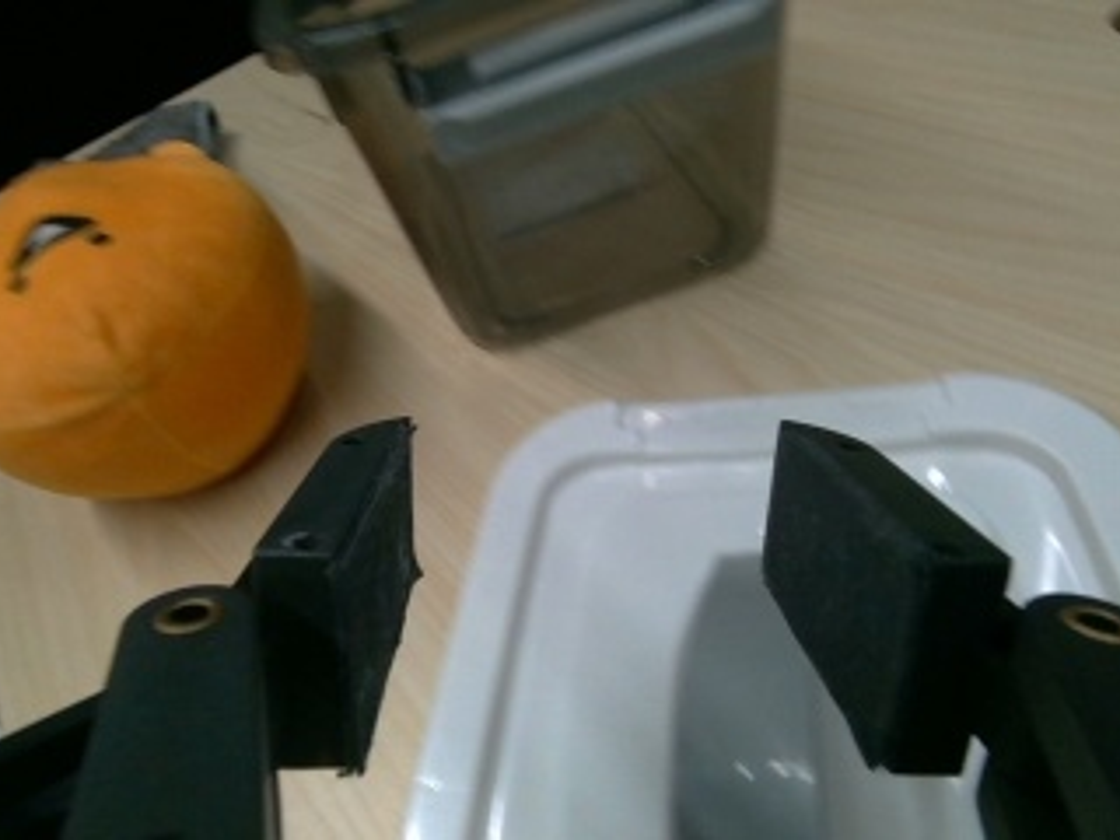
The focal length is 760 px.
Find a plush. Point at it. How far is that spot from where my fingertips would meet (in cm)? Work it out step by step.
Where the fingertips would meet: at (577, 464), depth ~ 11.2 cm
Plush: at (117, 365), depth ~ 21.6 cm
Ahead = object depth - fingertip depth = 21.6 - 11.2 = 10.4 cm
Right of the fingertips ~ -12.3 cm
Down from the fingertips ~ -2.2 cm
Straight-line distance = sqrt(ahead**2 + right**2 + down**2) = sqrt(10.4**2 + (-12.3)**2 + (-2.2)**2) = 16.3 cm
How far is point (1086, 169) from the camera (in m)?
0.272
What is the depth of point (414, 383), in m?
0.292
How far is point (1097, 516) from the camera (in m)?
0.187
